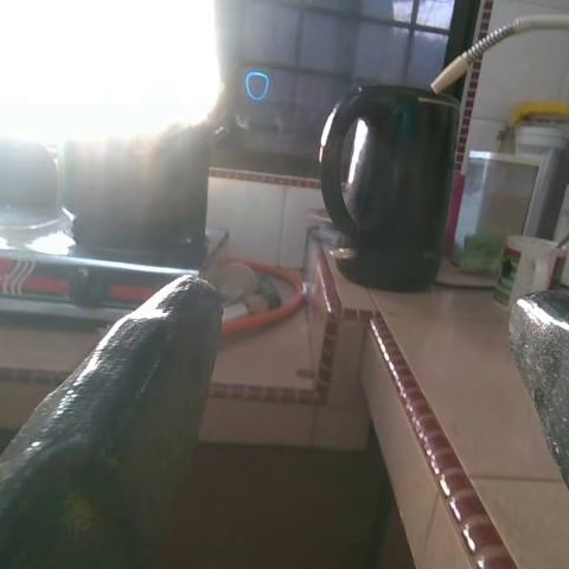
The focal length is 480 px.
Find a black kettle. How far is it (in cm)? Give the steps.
Position in the image: (392, 177)
Edges: (320, 182), (449, 192)
Apparent size = sqrt((449 - 320)^2 + (192 - 182)^2) = 129 px
Real size ≈ 17.0 cm
Distance = focal length * real size / apparent size = 480 * 17.0 / 129 = 63.3 cm
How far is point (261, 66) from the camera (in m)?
1.079
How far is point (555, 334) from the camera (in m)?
0.084
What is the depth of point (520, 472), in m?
0.286
